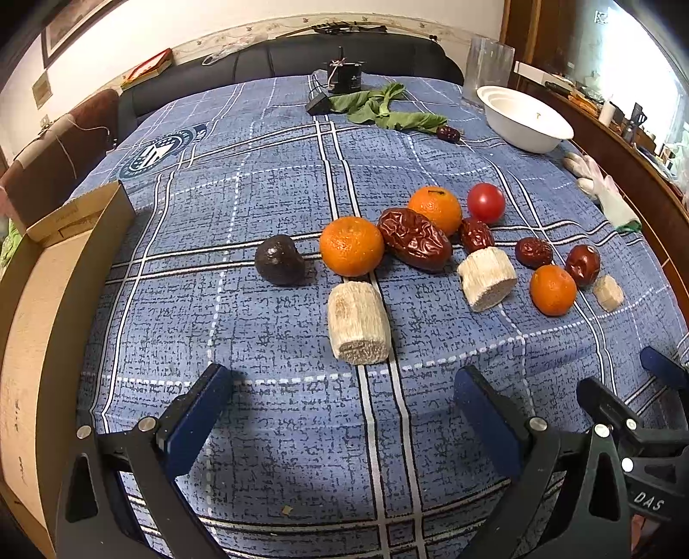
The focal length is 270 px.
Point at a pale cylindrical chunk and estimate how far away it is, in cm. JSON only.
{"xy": [357, 317], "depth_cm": 10.0}
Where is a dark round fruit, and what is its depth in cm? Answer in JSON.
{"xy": [278, 261], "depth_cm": 12.6}
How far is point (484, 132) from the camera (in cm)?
26.3
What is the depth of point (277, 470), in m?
0.087
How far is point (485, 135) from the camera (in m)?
0.258
